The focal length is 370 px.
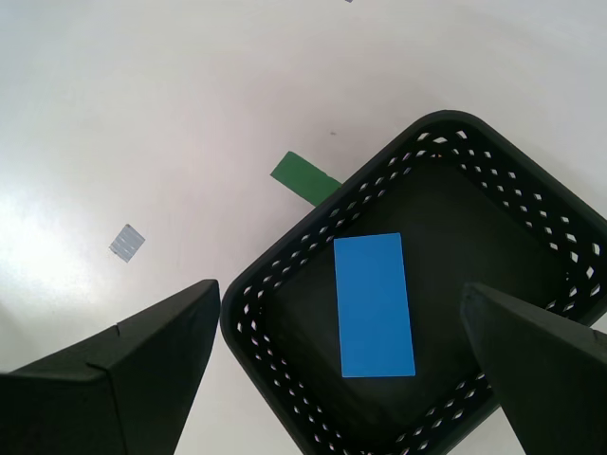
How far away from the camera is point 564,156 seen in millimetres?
244

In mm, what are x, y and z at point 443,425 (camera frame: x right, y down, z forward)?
(76, 111, 206)

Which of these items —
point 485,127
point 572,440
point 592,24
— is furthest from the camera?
point 592,24

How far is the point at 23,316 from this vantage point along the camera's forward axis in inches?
12.15

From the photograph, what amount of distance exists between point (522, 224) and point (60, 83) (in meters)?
0.425

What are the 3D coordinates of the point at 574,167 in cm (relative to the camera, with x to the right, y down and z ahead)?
(17.6, -4.1, 24.1)

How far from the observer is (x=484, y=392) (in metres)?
0.202

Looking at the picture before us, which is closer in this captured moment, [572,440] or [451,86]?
[572,440]

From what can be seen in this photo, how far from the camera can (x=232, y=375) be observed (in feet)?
0.848

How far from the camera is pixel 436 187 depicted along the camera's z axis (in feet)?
0.844

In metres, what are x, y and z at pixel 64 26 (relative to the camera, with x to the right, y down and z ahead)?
(-0.251, -0.209, 0.374)

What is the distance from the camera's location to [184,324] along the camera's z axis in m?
0.082

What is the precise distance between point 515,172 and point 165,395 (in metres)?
0.207

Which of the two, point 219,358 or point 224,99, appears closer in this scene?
point 219,358

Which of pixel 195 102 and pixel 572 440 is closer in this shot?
pixel 572 440

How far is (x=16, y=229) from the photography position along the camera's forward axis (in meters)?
0.329

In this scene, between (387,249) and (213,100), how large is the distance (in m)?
0.199

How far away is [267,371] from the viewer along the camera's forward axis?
21.9cm

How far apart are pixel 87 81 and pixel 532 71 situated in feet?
1.262

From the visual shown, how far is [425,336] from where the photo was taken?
0.238m

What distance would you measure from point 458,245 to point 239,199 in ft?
0.539

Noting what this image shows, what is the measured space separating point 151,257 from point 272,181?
0.379 ft

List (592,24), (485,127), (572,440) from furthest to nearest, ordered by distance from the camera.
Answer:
1. (592,24)
2. (485,127)
3. (572,440)
